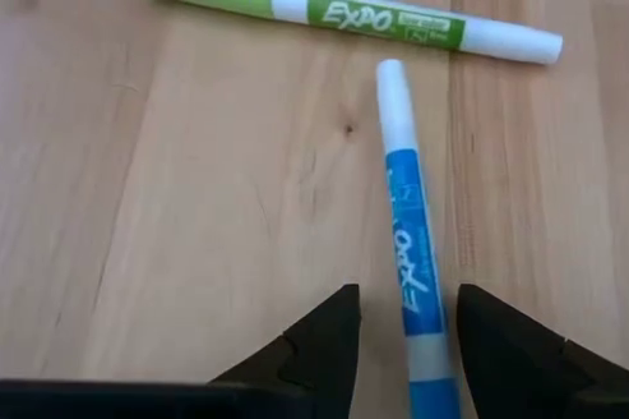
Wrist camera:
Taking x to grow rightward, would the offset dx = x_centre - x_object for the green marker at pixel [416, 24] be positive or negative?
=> Negative.
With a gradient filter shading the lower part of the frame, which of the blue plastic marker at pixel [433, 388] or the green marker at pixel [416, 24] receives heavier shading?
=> The blue plastic marker.
